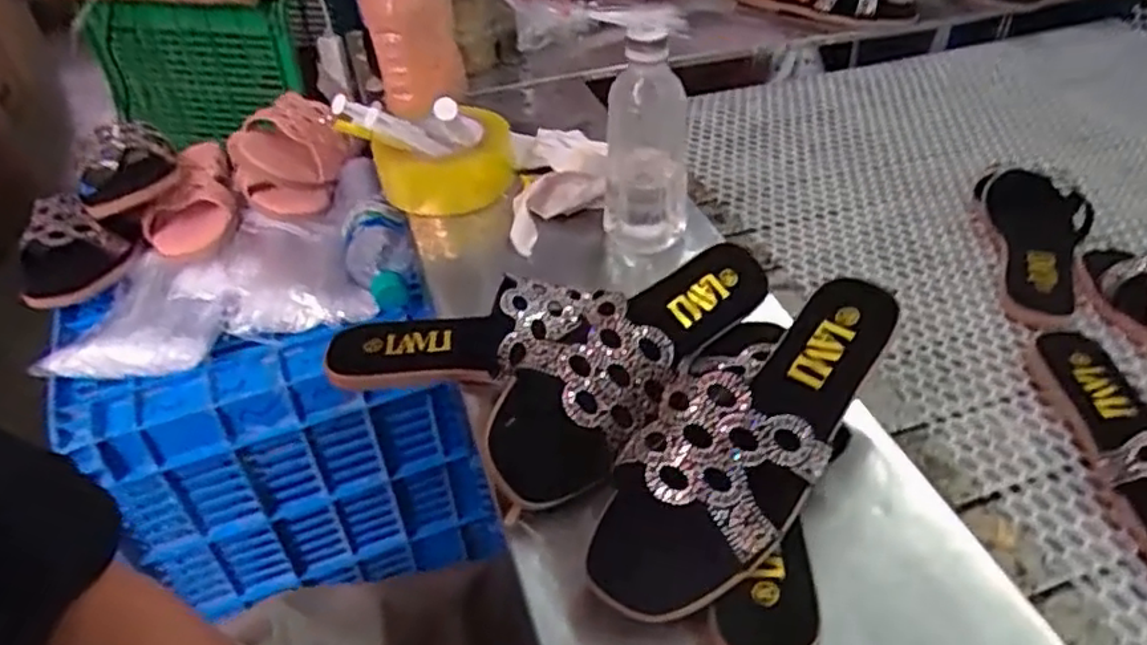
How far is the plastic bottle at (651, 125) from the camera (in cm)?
61.5
